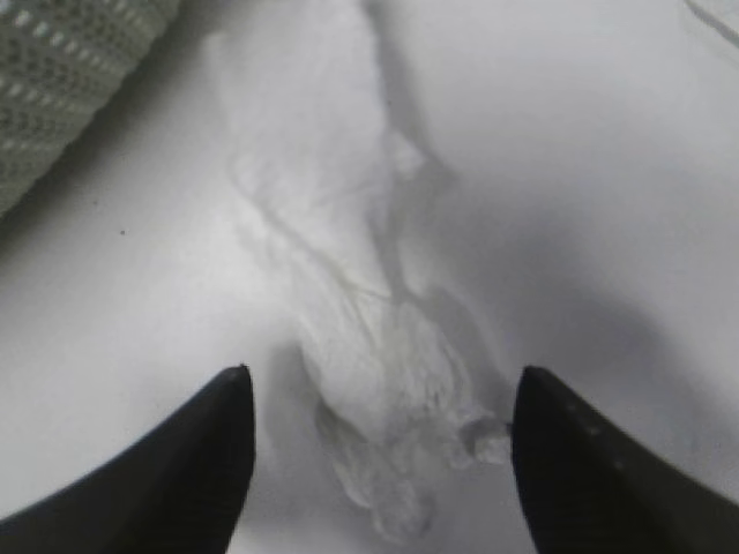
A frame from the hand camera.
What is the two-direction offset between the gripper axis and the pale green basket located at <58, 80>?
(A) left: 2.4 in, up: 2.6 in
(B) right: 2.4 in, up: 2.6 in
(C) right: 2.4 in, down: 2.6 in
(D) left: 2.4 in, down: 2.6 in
A
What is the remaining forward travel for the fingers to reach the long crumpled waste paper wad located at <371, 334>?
0.7 in.
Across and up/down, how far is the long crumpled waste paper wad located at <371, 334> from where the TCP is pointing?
Left: 0.1 in, up: 0.4 in.
